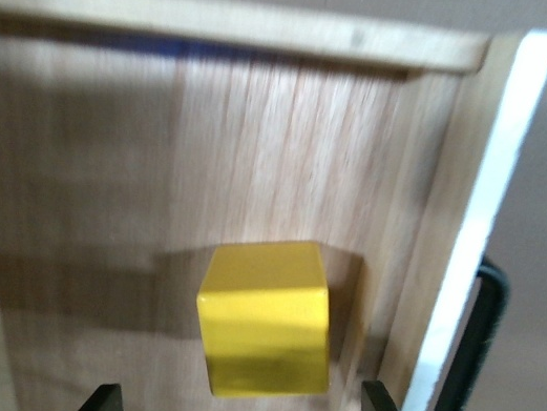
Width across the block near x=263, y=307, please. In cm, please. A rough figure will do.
Somewhere near 5 centimetres.
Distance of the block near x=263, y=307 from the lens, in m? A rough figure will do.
I'd say 0.15 metres.
